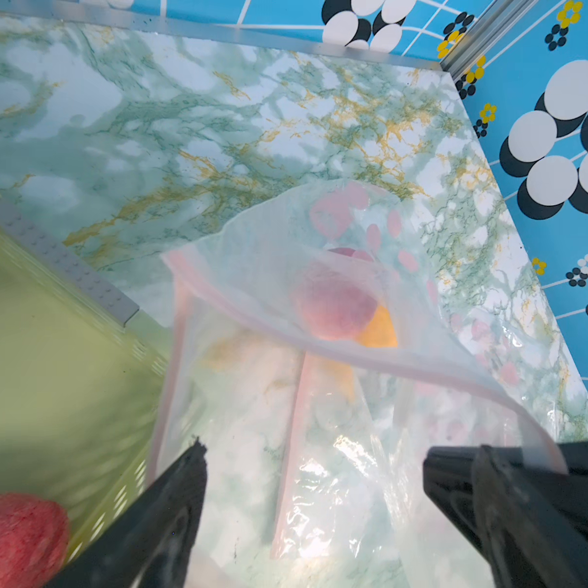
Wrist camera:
The basket seen at x=7, y=382 is located 226mm from the end effector's fingertips.
